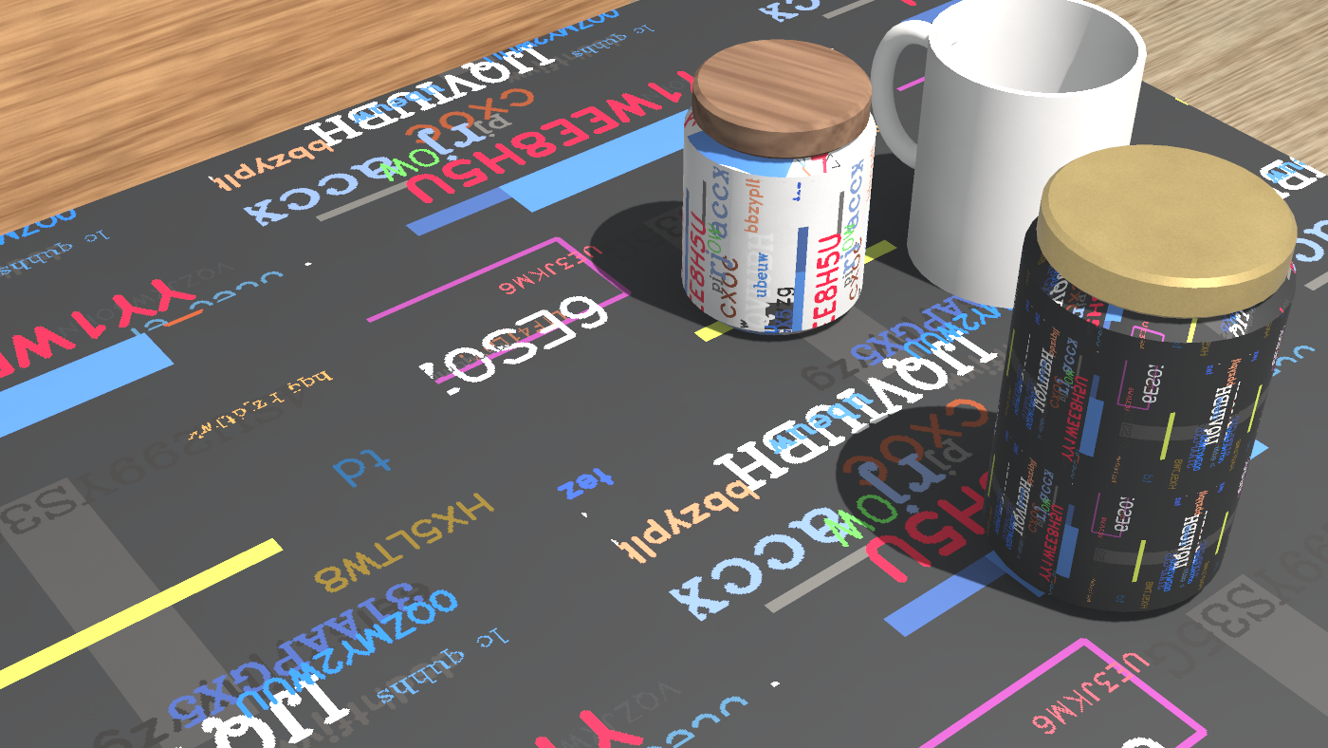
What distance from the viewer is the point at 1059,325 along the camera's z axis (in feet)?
1.920

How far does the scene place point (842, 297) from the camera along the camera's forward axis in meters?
0.763

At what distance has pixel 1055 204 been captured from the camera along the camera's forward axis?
0.589m

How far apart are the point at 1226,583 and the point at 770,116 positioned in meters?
0.237

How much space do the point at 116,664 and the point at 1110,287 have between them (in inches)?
13.57

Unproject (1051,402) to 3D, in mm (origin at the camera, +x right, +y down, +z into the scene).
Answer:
(124, 9, 602)

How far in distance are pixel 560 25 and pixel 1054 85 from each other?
1.696 feet

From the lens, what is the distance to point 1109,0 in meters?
2.977

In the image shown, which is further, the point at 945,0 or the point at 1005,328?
the point at 945,0

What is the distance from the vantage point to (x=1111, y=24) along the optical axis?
77.1 cm

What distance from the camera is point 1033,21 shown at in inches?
31.16

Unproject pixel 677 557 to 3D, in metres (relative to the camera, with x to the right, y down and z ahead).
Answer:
(0.005, 0.065, 0.667)

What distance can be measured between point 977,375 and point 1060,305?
0.554ft

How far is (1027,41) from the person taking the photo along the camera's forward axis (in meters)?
0.797

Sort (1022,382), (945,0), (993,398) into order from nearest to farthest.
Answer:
(1022,382) → (993,398) → (945,0)

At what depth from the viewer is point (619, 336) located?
767 millimetres

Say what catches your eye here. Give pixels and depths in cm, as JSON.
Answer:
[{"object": "mug", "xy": [1001, 129], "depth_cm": 73.3}]

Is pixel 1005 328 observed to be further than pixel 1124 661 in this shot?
Yes
